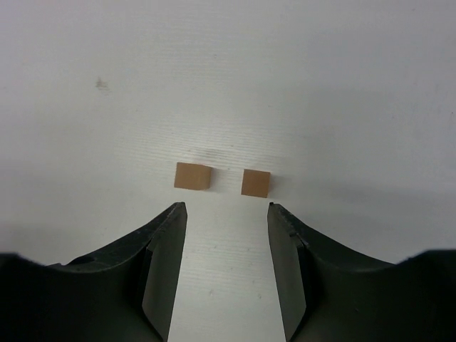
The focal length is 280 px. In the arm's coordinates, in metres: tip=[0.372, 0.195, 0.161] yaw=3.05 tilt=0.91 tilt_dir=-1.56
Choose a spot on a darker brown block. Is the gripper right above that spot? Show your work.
Darker brown block: at (255, 181)
Going straight down, the gripper lands at: (246, 195)
Error right in the image ≈ 0.011 m
Error up in the image ≈ 0.016 m
Image right, in the arm's axes = (cos(yaw), sin(yaw)) = (cos(3.05), sin(3.05)) = (-0.996, 0.091)
Image up, in the arm's axes = (-sin(yaw), cos(yaw)) = (-0.091, -0.996)
Move = error right × image right + error up × image up = 0.011 × (-0.996, 0.091) + 0.016 × (-0.091, -0.996) = (-0.012, -0.015) m
New position = tip + move = (0.372, 0.195) + (-0.012, -0.015) = (0.360, 0.180) m
Distance to move = √((-0.012)² + (-0.015)²) = 0.019 m
Lined up (within 0.02 m)? 0.019 < 0.02, so yes
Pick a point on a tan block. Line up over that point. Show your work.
Tan block: at (192, 176)
Going straight down, the gripper lands at: (246, 195)
Error right in the image ≈ -0.047 m
Error up in the image ≈ 0.021 m
Image right, in the arm's axes = (cos(yaw), sin(yaw)) = (cos(3.05), sin(3.05)) = (-0.996, 0.091)
Image up, in the arm's axes = (-sin(yaw), cos(yaw)) = (-0.091, -0.996)
Move = error right × image right + error up × image up = -0.047 × (-0.996, 0.091) + 0.021 × (-0.091, -0.996) = (0.045, -0.025) m
New position = tip + move = (0.372, 0.195) + (0.045, -0.025) = (0.417, 0.170) m
Distance to move = √(0.045² + (-0.025)²) = 0.051 m
Lined up to begin with (within 0.02 m)? 0.051 ≥ 0.02, so no
